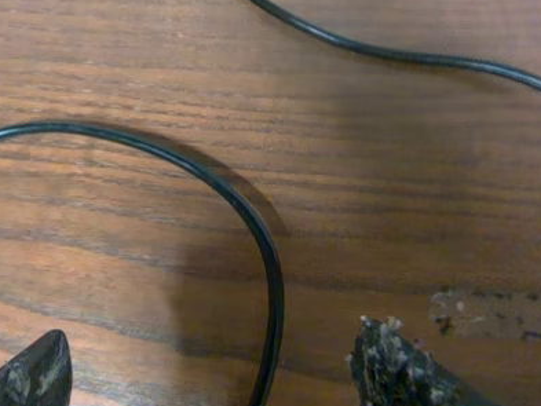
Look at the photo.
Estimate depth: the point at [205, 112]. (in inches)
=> 6.8
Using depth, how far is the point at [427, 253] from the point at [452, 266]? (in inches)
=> 0.4
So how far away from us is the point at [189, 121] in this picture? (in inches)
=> 6.7
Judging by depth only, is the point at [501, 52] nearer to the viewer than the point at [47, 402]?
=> Nope.
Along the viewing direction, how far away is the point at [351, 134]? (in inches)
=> 6.9
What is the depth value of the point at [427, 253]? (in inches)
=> 6.5
